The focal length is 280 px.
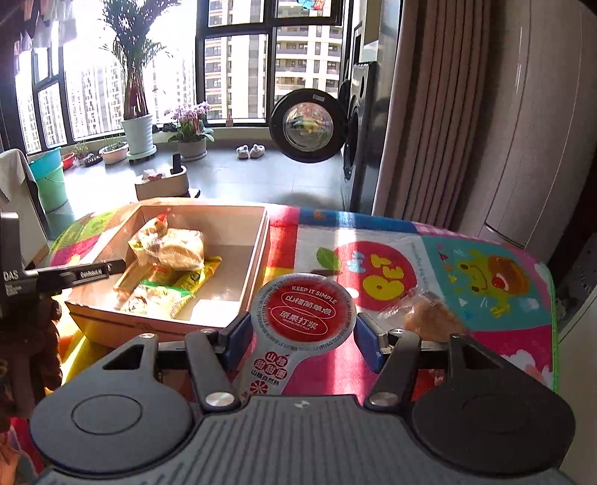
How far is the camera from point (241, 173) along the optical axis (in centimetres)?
197.9

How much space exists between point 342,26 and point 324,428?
2.652 metres

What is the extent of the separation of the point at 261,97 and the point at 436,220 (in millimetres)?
2168

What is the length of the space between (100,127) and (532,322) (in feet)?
12.618

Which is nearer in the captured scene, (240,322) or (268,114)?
(240,322)

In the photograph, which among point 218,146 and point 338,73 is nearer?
point 338,73

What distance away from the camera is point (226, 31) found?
6.119 feet

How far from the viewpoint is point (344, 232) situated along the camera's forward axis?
431 mm

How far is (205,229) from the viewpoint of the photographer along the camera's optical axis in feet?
1.253

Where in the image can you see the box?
(258, 257)

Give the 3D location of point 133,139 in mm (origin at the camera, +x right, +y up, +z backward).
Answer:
(-1566, 1045, -2072)

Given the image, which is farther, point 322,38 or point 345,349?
point 322,38

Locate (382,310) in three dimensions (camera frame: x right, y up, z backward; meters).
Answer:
(0.093, -0.068, -0.317)

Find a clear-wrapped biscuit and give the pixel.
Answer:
(429, 313)

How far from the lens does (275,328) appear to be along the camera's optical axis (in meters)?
0.129

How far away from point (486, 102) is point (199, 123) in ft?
7.236

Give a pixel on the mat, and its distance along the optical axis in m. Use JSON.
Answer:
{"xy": [485, 276], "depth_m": 0.369}

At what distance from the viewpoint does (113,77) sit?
6.790 ft

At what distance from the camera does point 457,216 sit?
32.57 inches

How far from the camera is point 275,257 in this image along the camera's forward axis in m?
0.380
